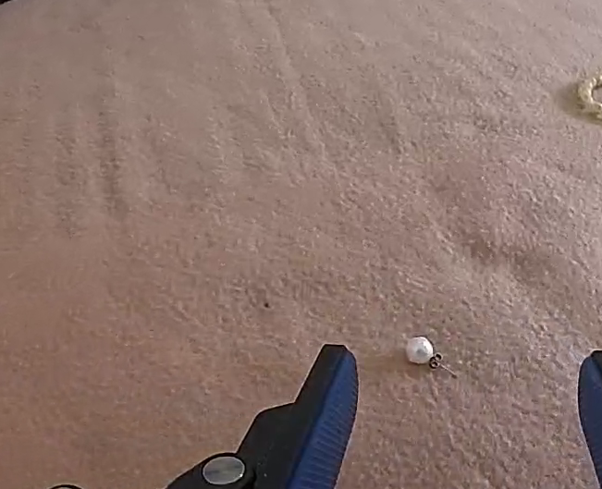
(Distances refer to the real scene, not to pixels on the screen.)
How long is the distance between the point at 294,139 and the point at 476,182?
0.272ft

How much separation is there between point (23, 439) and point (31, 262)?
2.81 inches

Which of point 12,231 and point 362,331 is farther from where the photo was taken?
point 12,231

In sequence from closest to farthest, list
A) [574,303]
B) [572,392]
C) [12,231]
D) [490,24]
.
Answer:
[572,392], [574,303], [12,231], [490,24]

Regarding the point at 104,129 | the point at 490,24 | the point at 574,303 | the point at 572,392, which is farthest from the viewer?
the point at 490,24

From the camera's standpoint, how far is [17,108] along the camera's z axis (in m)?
0.270

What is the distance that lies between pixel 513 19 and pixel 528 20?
1.2 cm

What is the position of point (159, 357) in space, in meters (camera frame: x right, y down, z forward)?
(-0.048, 0.037, 0.185)

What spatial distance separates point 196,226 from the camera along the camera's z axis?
0.721 feet

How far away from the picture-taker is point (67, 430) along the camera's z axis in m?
0.168

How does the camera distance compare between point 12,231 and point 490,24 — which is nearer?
point 12,231

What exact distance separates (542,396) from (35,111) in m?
0.265

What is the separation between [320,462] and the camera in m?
0.093

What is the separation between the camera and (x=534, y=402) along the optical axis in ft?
0.560

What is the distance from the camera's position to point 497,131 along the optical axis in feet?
0.837

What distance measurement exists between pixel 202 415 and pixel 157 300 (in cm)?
4.6

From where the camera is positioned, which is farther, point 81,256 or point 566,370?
point 81,256

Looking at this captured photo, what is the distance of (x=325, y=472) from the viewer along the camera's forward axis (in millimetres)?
94

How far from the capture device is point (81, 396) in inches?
6.91

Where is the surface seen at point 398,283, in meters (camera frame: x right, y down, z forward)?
(0.035, 0.014, 0.202)

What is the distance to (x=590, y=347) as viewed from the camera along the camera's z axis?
0.181 m

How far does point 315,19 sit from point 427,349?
221 mm

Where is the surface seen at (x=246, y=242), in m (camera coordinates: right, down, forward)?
(-0.021, -0.001, 0.214)
